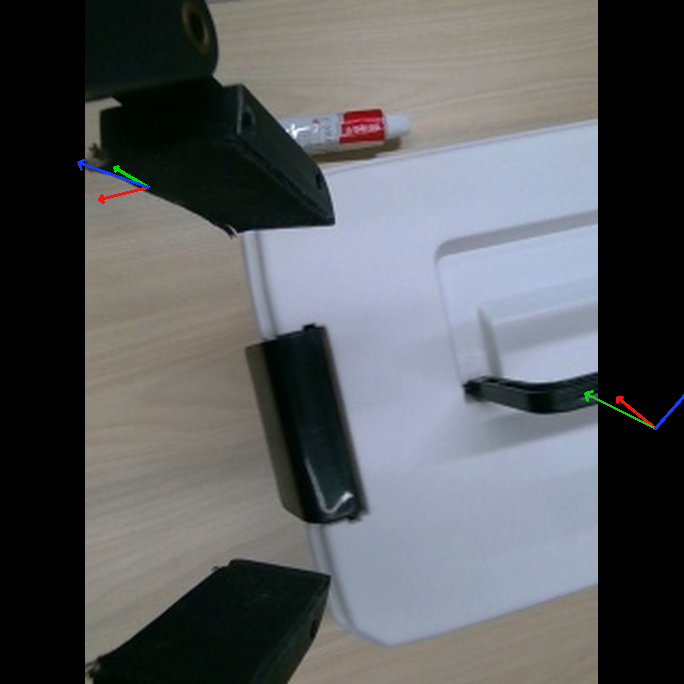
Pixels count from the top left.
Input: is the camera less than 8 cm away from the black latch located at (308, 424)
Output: no
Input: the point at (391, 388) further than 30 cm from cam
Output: no
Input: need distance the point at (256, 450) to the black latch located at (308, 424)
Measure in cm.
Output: 16
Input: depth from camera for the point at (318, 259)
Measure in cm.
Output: 16
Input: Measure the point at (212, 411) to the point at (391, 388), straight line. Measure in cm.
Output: 17
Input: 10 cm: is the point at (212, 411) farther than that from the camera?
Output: yes
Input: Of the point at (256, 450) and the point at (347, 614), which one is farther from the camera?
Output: point at (256, 450)
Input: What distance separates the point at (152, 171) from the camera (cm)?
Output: 7
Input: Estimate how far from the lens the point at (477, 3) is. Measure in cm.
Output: 32
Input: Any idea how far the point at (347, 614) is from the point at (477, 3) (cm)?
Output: 38
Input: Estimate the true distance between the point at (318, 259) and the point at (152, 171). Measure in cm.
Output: 9
